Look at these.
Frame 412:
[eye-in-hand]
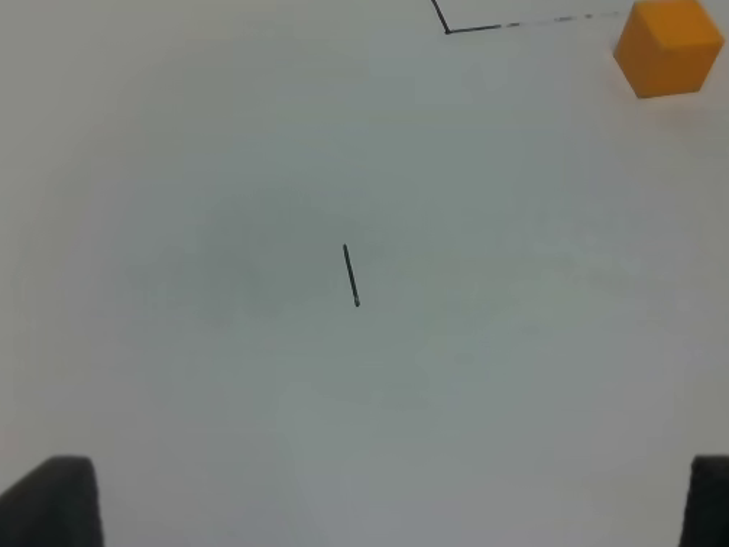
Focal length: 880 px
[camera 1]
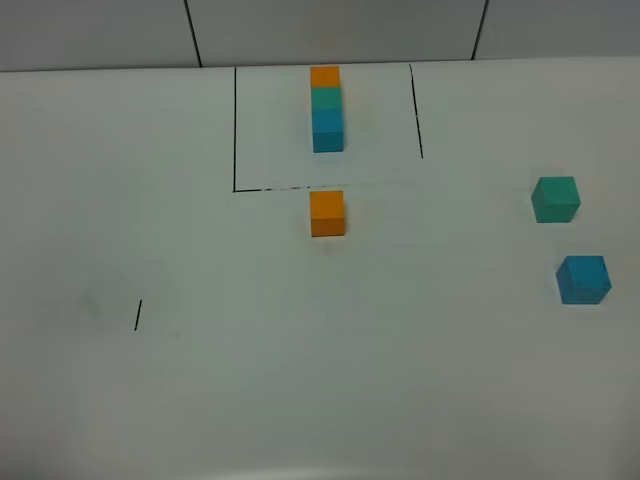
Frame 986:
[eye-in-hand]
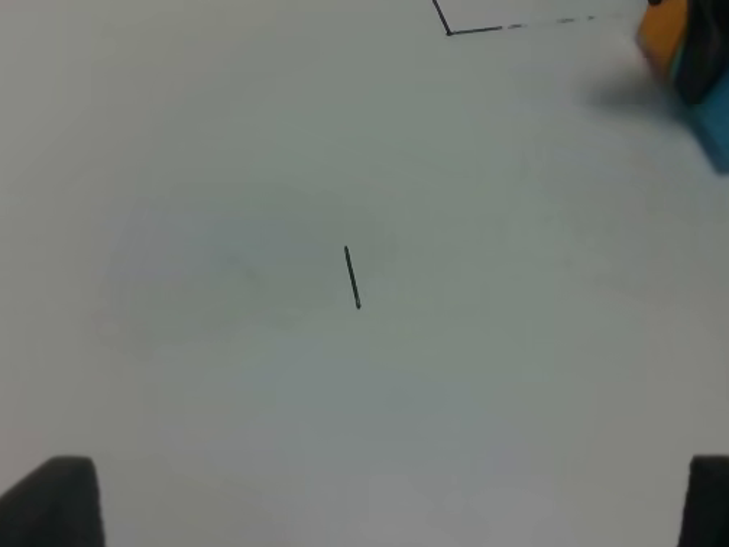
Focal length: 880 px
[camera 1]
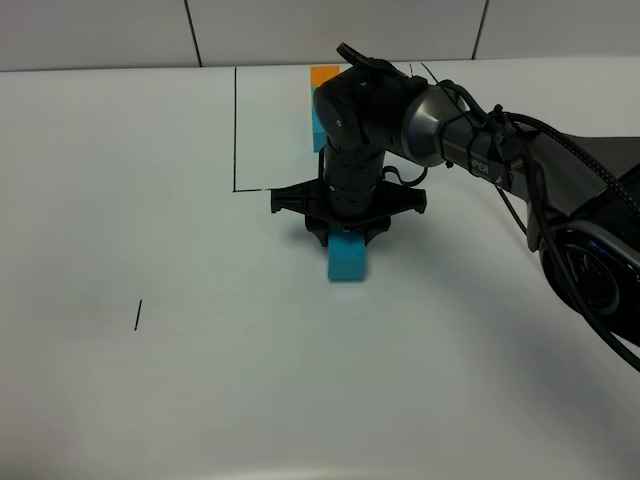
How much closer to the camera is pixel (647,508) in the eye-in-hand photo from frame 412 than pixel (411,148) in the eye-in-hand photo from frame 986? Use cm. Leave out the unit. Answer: 11.0
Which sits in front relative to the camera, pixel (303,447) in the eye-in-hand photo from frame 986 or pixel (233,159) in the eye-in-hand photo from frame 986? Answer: pixel (303,447) in the eye-in-hand photo from frame 986
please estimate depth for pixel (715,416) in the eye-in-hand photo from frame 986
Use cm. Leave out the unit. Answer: 40.4
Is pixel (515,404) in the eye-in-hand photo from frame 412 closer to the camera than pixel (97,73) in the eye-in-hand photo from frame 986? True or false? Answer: True.
